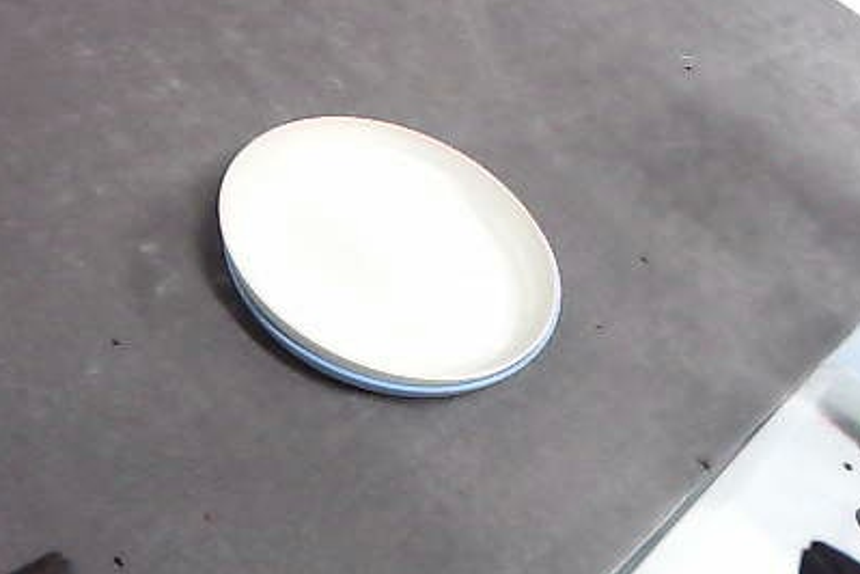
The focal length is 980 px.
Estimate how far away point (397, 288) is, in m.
0.57
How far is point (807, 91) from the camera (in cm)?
87.6
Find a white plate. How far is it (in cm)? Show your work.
Pixel: (384, 251)
Edges: (226, 179), (553, 328)
Size in the image = √((553 − 226)² + (328 − 179)²) = 359 px
True size ≈ 20.5 cm
Distance = focal length × true size ÷ size in the image = 980 × 20.5 ÷ 359 = 56.0 cm
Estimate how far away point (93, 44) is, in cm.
64.5
